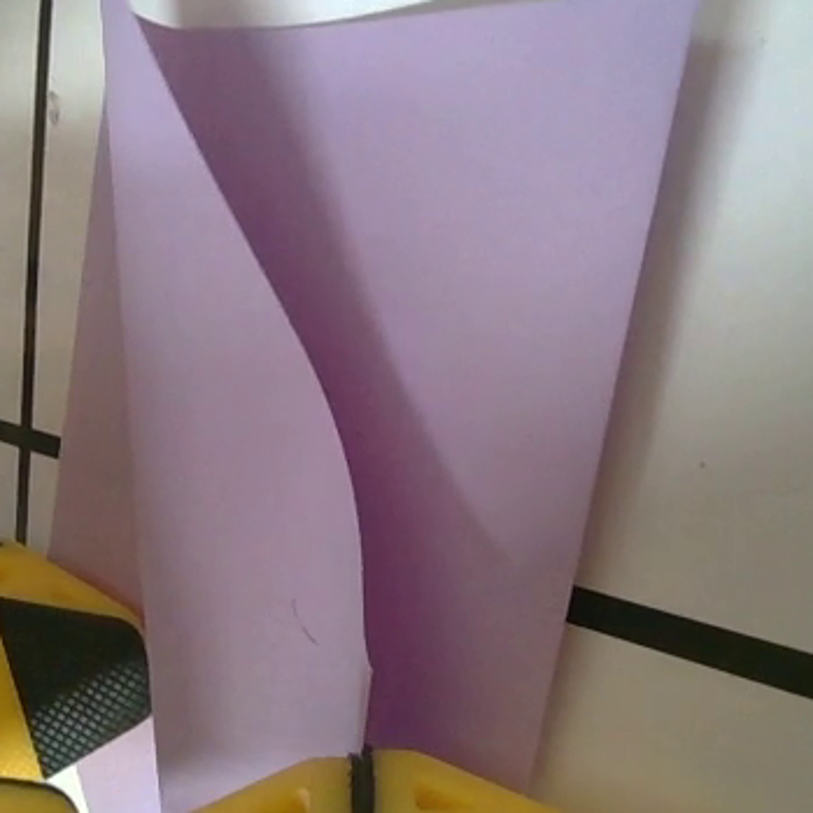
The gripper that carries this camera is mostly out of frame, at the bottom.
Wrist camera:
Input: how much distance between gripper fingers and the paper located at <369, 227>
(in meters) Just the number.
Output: 0.065
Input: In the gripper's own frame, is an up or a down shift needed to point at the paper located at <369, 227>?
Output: up
